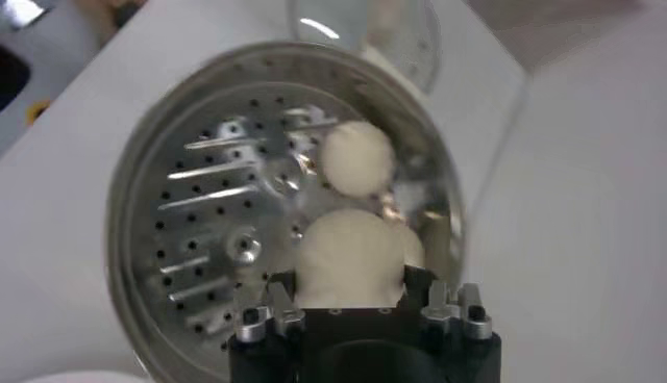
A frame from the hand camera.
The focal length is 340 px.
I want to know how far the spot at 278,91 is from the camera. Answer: 33.0 cm.
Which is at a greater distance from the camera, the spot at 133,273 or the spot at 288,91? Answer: The spot at 288,91.
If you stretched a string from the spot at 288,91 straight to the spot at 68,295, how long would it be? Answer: 32.4 cm.
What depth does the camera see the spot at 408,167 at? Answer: 36.1 cm.
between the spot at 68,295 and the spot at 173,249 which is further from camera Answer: The spot at 68,295.
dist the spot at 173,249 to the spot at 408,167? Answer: 23.6 cm.
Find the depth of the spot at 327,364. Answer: 12.9 cm.
